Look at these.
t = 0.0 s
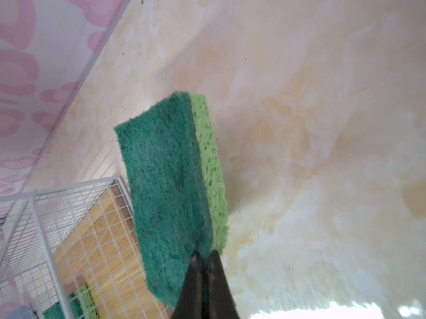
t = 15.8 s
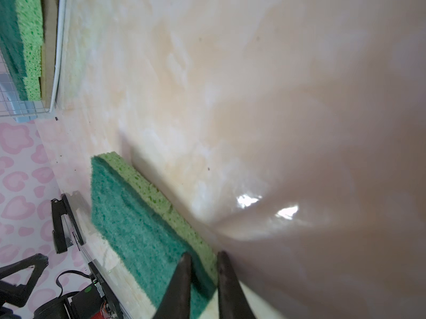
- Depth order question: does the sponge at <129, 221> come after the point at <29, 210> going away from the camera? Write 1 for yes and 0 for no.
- 0
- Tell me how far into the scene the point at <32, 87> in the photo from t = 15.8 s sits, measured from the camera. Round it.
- 21 cm.
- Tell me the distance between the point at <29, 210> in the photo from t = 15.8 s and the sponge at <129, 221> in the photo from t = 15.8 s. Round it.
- 71 cm.
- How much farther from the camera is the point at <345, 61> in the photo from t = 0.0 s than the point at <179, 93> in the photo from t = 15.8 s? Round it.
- 2 cm.
